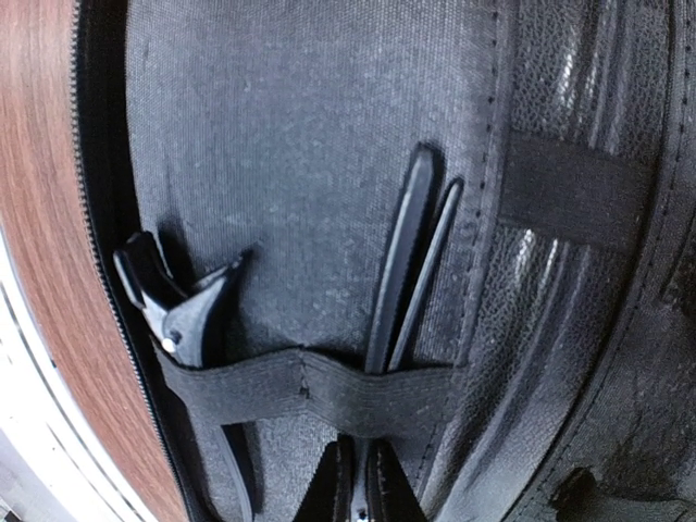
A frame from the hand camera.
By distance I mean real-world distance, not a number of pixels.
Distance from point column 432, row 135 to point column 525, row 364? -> Approximately 5.3 cm.
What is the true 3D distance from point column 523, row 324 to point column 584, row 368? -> Approximately 2.1 cm.
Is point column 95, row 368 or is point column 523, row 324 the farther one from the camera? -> Point column 95, row 368.
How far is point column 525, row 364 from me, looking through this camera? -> Approximately 7.4 cm.
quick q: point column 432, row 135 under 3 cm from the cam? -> No.
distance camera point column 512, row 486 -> Approximately 9.0 cm.
